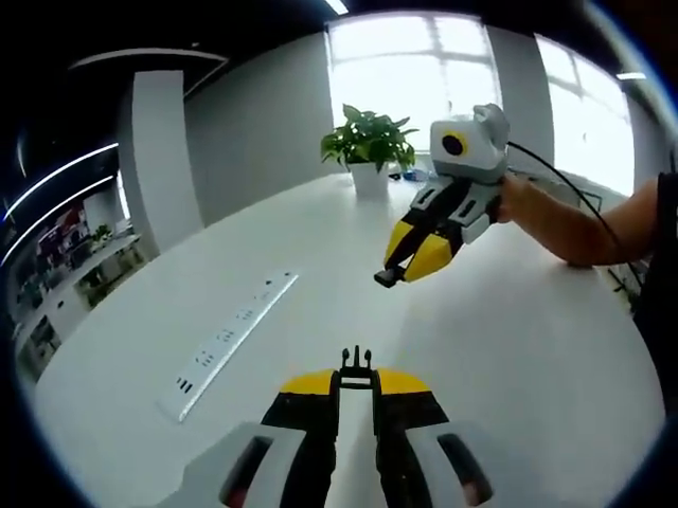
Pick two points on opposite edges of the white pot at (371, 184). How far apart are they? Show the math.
Actual span ~ 12.7 cm
Edges: (354, 180), (387, 180)
Apparent span = 387 - 354 = 33 px
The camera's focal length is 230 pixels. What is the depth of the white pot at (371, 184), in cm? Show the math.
Depth = focal length * actual span / apparent span = 230 * 12.7 / 33 = 88.5 cm
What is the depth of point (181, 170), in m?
1.654
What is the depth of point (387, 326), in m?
0.234
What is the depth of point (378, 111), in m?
1.870
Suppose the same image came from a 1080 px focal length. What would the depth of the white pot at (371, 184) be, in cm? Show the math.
Depth = focal length * actual span / apparent span = 1080 * 12.7 / 33 = 415.6 cm
